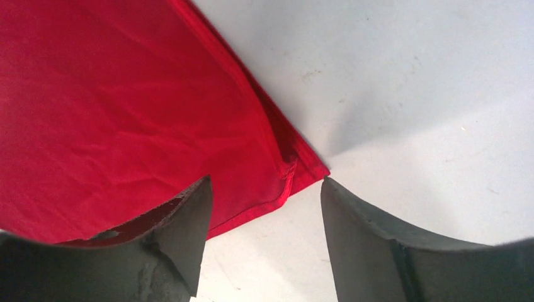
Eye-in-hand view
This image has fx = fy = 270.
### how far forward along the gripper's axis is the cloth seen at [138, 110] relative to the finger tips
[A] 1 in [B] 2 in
[B]

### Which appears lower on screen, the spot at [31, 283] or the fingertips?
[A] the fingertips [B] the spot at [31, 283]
[B]

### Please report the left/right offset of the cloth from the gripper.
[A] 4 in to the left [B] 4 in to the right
[A]

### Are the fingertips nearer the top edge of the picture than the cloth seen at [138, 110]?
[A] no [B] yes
[A]

